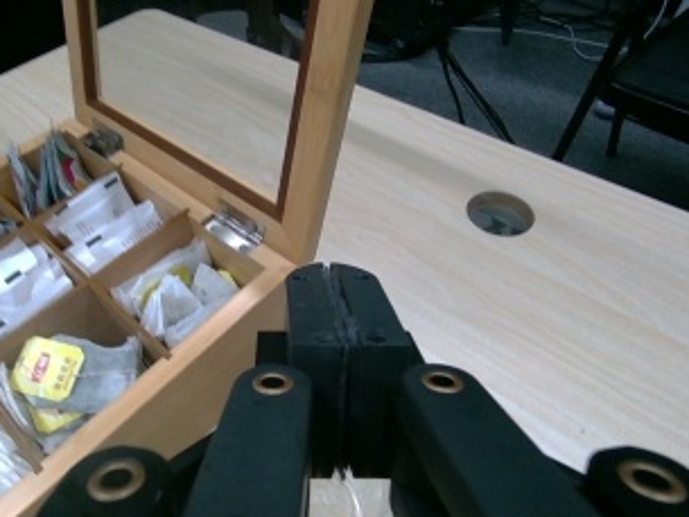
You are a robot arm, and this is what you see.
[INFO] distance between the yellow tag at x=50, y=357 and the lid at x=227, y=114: 6 inches
